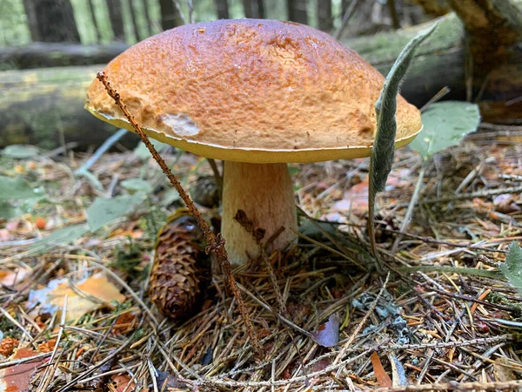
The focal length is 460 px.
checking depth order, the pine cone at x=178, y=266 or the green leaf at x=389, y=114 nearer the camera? The green leaf.
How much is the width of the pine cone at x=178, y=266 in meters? 0.033 meters.
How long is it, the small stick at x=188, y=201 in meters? 0.156 meters.
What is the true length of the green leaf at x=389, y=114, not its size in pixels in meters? 0.080 meters.
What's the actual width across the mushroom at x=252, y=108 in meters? 0.158 meters.
